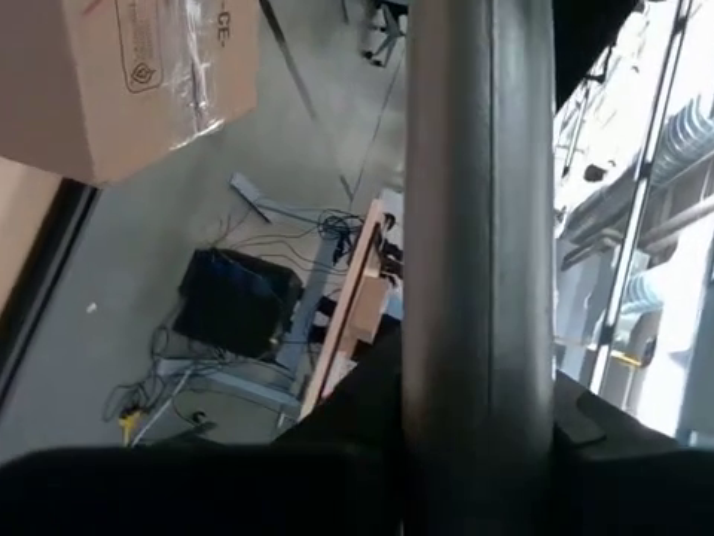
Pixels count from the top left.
Measured left/right from the fingertips, the box at (78, 75) sits 16 cm left.
